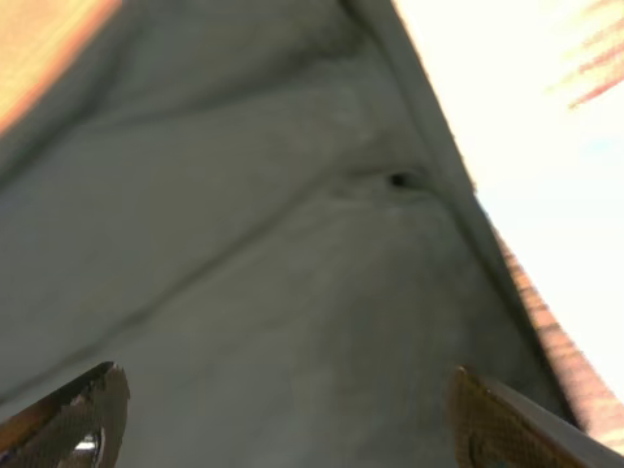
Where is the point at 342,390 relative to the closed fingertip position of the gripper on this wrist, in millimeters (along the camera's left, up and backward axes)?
(-22, -49, -132)

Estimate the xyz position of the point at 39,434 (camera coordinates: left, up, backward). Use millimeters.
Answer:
(41, -30, -61)

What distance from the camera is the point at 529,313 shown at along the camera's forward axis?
19.0cm

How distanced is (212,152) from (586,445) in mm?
213

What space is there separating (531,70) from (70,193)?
0.280 metres

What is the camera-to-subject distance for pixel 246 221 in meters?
0.234

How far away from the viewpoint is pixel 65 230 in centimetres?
28.8

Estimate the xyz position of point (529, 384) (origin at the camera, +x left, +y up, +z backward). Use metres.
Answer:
(-0.097, -0.067, -0.193)

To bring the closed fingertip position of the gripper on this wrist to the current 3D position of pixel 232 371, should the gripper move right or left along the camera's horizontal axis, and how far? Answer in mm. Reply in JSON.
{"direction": "left", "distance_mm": 42}

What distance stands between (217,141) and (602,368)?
0.210 m

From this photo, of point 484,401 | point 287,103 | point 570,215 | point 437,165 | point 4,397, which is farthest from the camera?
point 4,397

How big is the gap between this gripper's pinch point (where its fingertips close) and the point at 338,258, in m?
0.127

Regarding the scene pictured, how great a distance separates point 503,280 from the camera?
19.2cm

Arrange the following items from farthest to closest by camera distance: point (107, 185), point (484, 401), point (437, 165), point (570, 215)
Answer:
point (107, 185)
point (437, 165)
point (570, 215)
point (484, 401)

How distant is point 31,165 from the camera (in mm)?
292

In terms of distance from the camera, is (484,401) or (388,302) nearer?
(484,401)

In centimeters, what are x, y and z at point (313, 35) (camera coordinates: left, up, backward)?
(-0.1, 9.8, -20.7)

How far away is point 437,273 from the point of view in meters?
0.201

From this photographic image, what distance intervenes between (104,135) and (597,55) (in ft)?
0.860

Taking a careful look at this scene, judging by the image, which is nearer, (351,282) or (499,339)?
(499,339)

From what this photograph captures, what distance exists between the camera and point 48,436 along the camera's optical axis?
2.50 inches

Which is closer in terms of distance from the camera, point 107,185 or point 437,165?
point 437,165

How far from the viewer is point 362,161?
207 mm

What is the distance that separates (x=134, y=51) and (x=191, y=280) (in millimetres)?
143

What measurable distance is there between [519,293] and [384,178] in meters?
0.078

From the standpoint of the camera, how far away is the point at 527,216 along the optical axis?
0.598 ft

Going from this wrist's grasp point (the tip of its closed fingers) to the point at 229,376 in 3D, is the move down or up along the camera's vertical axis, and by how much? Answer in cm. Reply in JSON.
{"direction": "down", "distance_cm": 5.2}
